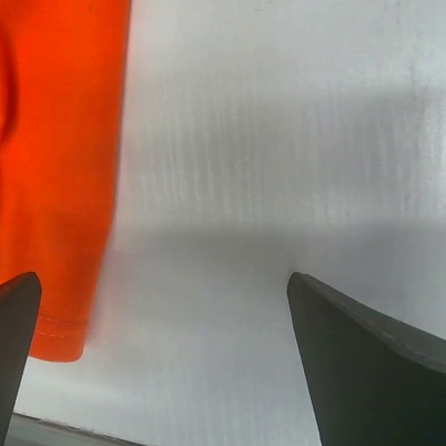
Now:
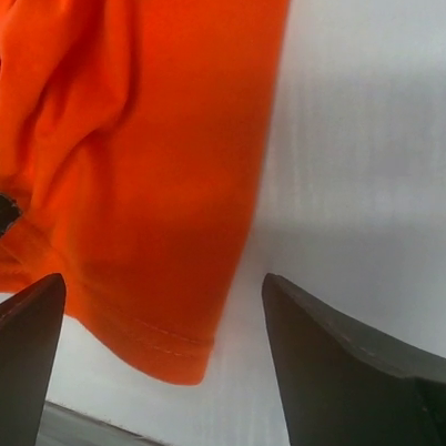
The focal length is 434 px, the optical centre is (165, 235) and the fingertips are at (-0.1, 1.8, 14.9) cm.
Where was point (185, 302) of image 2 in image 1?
[60, 290]
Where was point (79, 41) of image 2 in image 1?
out of view
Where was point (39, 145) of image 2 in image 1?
out of view
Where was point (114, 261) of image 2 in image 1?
[5, 262]
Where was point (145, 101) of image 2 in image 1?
[22, 122]
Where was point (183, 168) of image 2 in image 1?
[56, 179]
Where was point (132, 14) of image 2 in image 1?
[6, 50]
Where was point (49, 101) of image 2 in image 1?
out of view
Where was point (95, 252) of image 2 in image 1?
out of view
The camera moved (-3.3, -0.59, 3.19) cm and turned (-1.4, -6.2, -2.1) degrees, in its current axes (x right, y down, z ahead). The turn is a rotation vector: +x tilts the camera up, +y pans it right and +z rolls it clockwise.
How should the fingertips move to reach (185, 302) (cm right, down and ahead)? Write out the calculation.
Same point in image 1: (60, 290)
Lens distortion: small
With the camera's turn undone = (60, 290) rotated by (1.4, 6.2, 2.1) degrees = (107, 275)
Disparity in x = 107 - 185 = -78 px
Pixels from centre = 107 - 165 = -58 px
Depth = (focal length · move right - pixels from centre · move ahead) / disparity = (434 · (-3.3) - (-58) · 3.19) / (-78) = (-1432.2 - (-185.02)) / (-78) = -1247.18 / (-78) = 16.0 cm
Right of the camera = (x - centre x) · depth / focal length = (185 - 165) · 16.0 / 434 = 0.7 cm
Down from the camera = (y - centre y) · depth / focal length = (302 - 235) · 16.0 / 434 = 2.5 cm
Offset = (right, down, depth) - fingertips = (0.7, 2.5, 16.0) - (-0.1, 1.8, 14.9) = (0.8, 0.7, 1.1) cm
Between the fingers? maybe
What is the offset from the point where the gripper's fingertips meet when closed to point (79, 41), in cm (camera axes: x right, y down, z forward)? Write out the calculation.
Same point in image 1: out of view, so can't triangulate
Depth by eye ≈ 15.8 cm
Right of the camera = (x - centre x) · depth / focal length = (79 - 165) · 15.8 / 434 = -3.1 cm
Down from the camera = (y - centre y) · depth / focal length = (41 - 235) · 15.8 / 434 = -7.1 cm
Offset = (right, down, depth) - fingertips = (-3.1, -7.1, 15.8) - (-0.1, 1.8, 14.9) = (-3.0, -8.9, 0.9) cm
Between the fingers? no
